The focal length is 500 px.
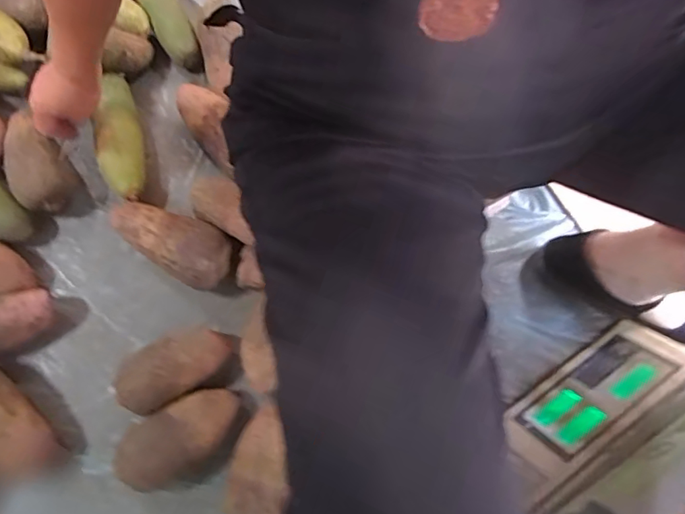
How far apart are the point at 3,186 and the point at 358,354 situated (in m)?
0.577

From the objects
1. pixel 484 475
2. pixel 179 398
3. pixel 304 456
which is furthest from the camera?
pixel 179 398

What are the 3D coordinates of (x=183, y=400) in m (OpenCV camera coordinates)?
(-0.181, 0.162, 0.561)

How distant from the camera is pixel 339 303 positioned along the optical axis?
28.8 cm

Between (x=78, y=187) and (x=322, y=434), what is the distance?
554mm

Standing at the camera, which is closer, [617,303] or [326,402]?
[326,402]

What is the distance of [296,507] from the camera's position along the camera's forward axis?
25.2cm

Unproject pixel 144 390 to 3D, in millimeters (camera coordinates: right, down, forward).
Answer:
(-221, 147, 545)

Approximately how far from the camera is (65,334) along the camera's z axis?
2.030ft

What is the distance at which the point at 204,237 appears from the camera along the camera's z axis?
23.02 inches

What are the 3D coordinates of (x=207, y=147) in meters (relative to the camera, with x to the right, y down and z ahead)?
(-0.183, -0.147, 0.657)

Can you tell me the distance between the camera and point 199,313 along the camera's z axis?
2.107ft

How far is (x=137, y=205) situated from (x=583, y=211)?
57.9cm

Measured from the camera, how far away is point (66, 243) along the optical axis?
0.643 meters

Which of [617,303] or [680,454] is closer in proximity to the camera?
[680,454]

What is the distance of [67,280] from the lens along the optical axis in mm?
632

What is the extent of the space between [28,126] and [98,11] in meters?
0.282

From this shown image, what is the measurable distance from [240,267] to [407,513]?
41.7 centimetres

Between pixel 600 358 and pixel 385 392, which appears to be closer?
pixel 385 392

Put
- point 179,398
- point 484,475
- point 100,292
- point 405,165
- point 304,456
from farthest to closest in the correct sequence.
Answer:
point 100,292 > point 179,398 > point 405,165 > point 304,456 > point 484,475

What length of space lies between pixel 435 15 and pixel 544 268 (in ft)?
1.602

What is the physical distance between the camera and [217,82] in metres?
0.693

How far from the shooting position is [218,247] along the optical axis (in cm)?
59.1
